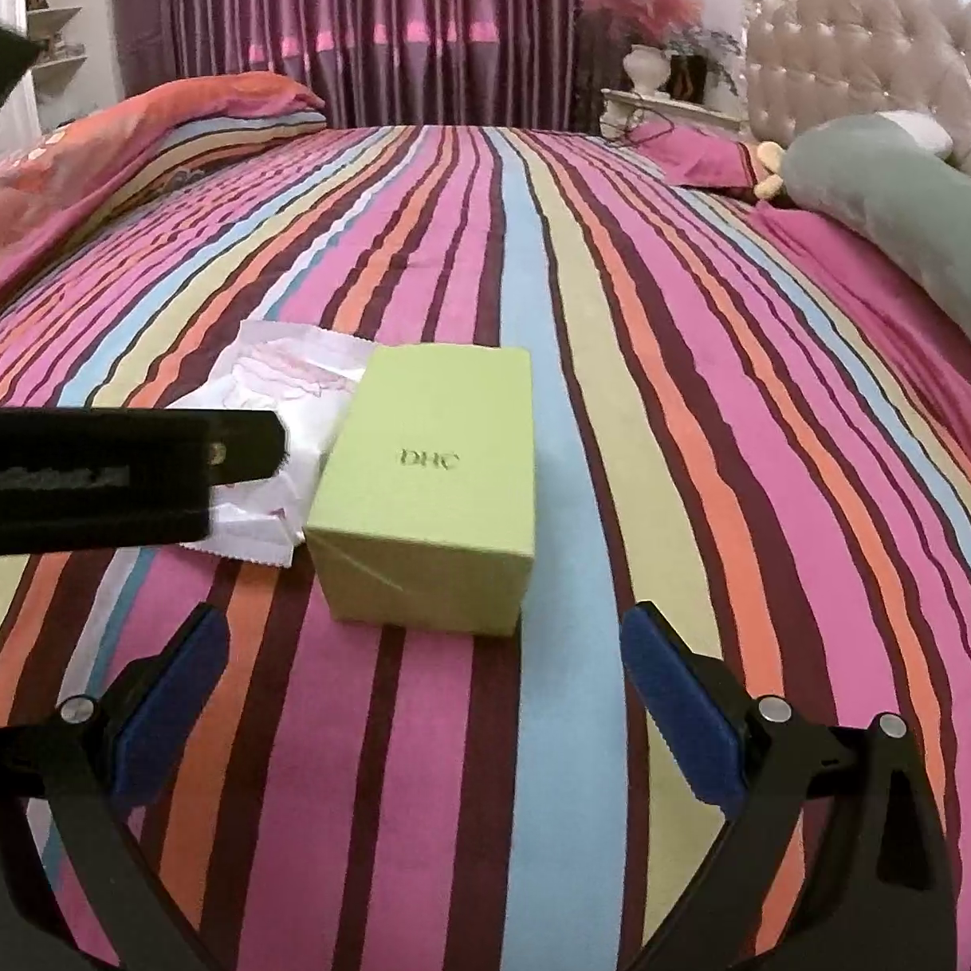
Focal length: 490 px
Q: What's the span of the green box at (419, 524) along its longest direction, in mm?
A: About 92 millimetres.
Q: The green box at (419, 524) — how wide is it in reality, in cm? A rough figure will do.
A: I'd say 5 centimetres.
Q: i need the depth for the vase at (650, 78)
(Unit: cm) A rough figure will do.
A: Depth: 118 centimetres.
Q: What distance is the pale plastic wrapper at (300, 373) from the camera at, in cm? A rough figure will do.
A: Somewhere near 18 centimetres.
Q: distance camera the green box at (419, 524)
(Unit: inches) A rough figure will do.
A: Close to 5 inches.
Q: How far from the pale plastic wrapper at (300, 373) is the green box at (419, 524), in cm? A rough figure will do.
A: It comes to 10 centimetres.
